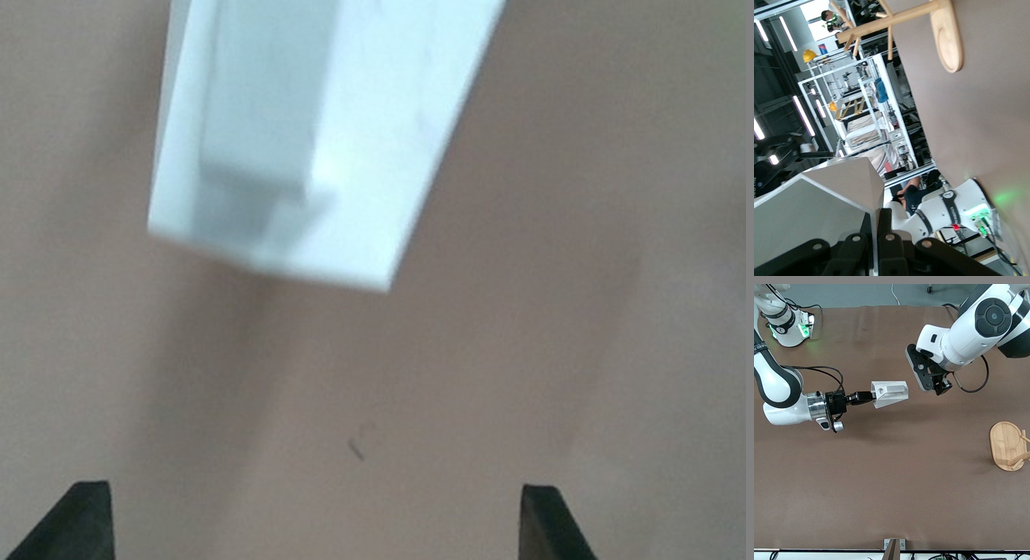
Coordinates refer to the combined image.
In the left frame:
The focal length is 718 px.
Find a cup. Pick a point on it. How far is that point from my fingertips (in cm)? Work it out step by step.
Where the fingertips would meet: pixel (315, 530), depth: about 16.4 cm
Cup: pixel (334, 50), depth: about 21.2 cm
Forward = object depth - fingertip depth = 21.2 - 16.4 = 4.8 cm
Right of the fingertips: about 0.3 cm
Down from the fingertips: about -12.4 cm
Distance = sqrt(forward^2 + right^2 + down^2) = sqrt(4.8^2 + 0.3^2 + (-12.4)^2) = 13.3 cm
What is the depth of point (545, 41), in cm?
57.3
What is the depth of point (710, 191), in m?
0.625
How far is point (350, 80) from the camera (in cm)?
21.9
